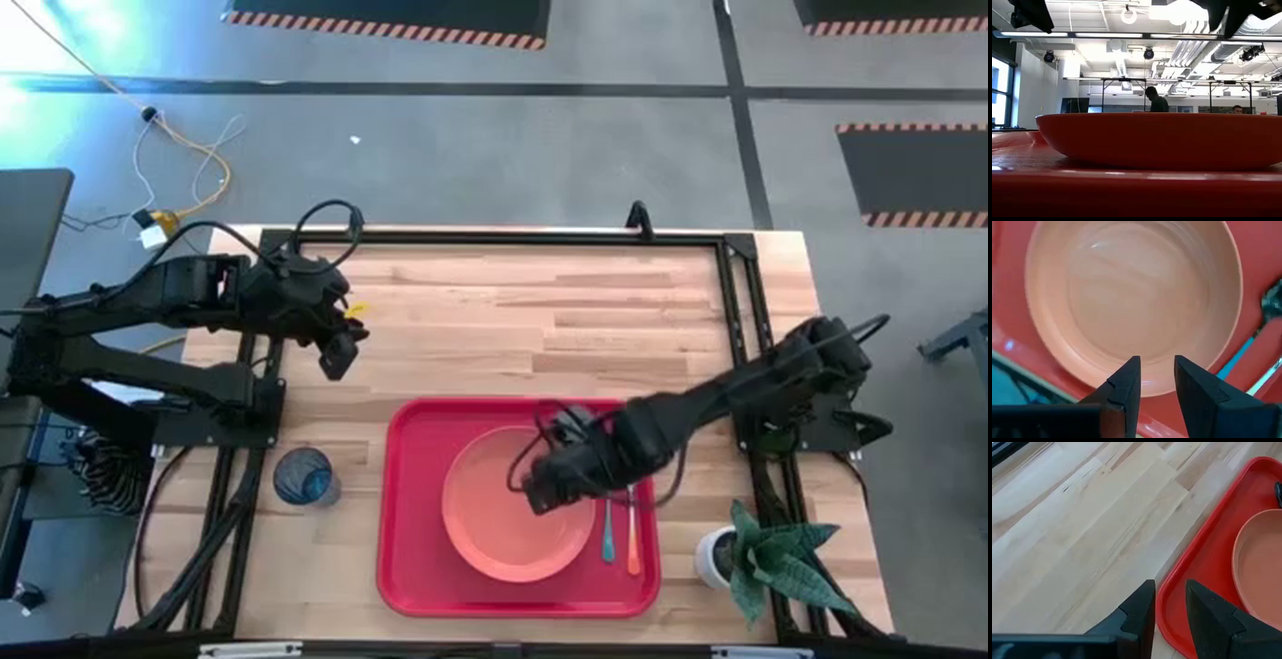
<question>Q: lateral offset of the tray at [1206, 564] from the end effector's fingertips. (Unit: cm) Round it.</question>
<answer>9 to the right</answer>
<question>How far forward of the tool tip is the tray at [1206, 564], along the tool axis in cm? Round it. Just the number.</question>
<answer>27</answer>
